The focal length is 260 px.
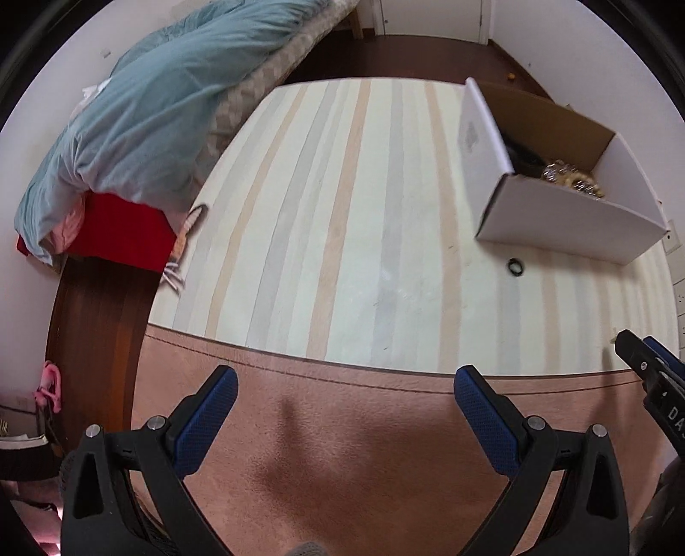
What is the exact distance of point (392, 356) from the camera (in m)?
0.155

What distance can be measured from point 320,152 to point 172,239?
310 mm

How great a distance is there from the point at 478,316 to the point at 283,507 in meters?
0.183

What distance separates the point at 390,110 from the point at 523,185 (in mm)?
196

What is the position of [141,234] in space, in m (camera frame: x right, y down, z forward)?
(-0.383, -0.106, 0.377)

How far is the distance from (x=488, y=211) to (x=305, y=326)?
13.9 centimetres

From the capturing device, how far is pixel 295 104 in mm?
269

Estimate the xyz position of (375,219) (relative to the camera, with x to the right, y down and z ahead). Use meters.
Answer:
(0.023, -0.053, 0.189)

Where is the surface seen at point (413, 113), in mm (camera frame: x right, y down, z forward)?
(74, -191, 230)

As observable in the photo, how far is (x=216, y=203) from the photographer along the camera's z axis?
22.5cm

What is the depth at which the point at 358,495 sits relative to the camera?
0.416 feet

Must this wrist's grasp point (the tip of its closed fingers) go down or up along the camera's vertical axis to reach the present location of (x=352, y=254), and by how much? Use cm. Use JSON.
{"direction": "up", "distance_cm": 6.0}

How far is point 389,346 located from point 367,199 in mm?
113

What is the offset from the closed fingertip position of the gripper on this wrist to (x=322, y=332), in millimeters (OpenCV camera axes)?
(-14, -8, 36)

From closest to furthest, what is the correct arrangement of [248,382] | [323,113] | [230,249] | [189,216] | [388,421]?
[388,421] → [248,382] → [230,249] → [189,216] → [323,113]

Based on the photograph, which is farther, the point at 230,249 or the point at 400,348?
the point at 230,249

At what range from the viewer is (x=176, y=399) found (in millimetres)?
165

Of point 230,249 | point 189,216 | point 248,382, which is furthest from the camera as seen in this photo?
point 189,216

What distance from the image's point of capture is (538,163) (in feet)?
0.564

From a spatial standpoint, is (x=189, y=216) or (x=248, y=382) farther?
(x=189, y=216)

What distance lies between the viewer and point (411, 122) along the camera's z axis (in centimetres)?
22.4

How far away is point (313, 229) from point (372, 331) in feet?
0.290

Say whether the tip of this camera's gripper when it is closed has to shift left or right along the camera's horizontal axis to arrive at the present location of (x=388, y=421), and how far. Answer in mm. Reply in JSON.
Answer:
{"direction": "right", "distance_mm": 26}

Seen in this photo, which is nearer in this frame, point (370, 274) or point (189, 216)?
point (370, 274)

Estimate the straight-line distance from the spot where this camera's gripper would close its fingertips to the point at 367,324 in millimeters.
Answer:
39

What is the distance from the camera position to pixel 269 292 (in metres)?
0.182

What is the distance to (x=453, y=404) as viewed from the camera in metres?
0.138
